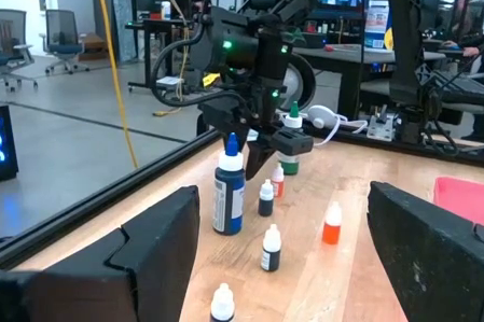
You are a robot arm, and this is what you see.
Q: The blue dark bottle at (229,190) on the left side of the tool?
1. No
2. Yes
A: 2. Yes
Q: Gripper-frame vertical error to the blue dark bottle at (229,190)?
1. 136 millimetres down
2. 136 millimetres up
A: 1. 136 millimetres down
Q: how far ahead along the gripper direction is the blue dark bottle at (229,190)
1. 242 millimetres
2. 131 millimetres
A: 1. 242 millimetres
